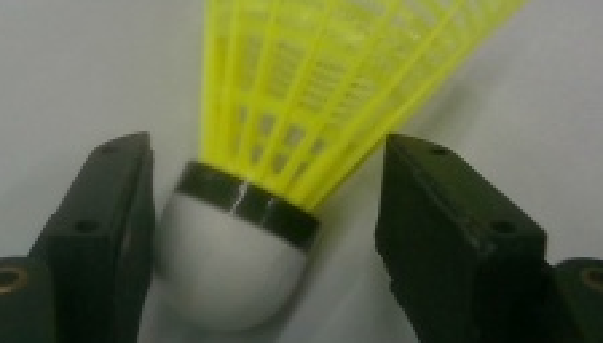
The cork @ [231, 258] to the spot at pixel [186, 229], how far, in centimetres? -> The distance is about 0.8 cm.
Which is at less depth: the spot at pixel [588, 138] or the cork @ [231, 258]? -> That's the cork @ [231, 258].
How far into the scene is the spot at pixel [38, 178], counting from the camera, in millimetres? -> The camera is 117 mm from the spot at pixel [38, 178].
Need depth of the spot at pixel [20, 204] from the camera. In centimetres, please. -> Estimated at 11.4 cm.
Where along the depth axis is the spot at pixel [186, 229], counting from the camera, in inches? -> Depth: 3.5 in.
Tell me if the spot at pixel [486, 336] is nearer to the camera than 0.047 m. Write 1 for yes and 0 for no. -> 0
